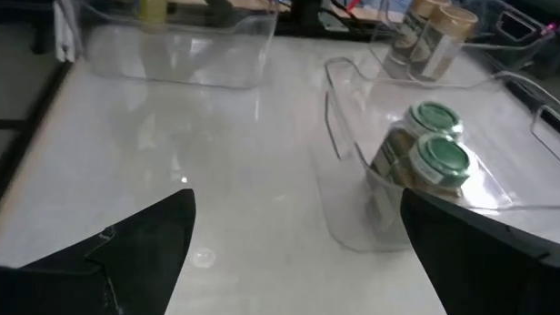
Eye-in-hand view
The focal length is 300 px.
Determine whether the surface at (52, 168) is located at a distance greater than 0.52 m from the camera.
No.
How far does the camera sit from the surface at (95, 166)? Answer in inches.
About 11.3 in.
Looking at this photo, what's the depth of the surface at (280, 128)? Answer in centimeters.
About 37.1 cm.
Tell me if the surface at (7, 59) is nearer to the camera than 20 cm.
No.
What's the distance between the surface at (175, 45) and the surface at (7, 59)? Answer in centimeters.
About 21.5 cm.
